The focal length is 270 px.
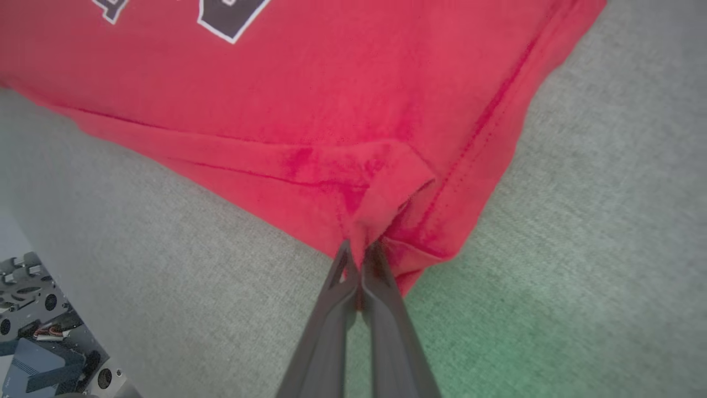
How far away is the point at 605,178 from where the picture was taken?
0.326 feet

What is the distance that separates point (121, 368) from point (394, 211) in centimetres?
16.0

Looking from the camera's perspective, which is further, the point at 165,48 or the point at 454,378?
the point at 165,48

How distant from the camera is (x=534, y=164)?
10.4 centimetres

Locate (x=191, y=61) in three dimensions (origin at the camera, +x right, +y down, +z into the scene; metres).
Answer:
(-0.084, -0.070, 0.138)

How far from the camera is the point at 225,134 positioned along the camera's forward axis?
0.126 metres

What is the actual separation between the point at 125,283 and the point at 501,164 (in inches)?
7.43

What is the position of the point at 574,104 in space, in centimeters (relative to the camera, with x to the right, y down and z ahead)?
(8.9, -3.8, 10.6)

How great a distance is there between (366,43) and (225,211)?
0.102m

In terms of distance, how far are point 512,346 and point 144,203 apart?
7.13 inches

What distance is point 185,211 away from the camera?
13.4 cm

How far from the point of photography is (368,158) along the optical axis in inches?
4.24

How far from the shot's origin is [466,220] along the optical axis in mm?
102

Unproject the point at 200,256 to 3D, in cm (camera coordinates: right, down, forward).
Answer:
(-7.3, 2.8, 12.9)

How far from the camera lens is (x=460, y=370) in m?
0.098

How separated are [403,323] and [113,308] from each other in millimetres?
160

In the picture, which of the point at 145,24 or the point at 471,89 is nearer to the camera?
the point at 471,89

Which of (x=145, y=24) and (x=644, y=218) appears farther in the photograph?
(x=145, y=24)

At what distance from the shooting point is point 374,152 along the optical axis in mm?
108

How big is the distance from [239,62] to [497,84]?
0.118 m

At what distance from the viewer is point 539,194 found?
0.336ft
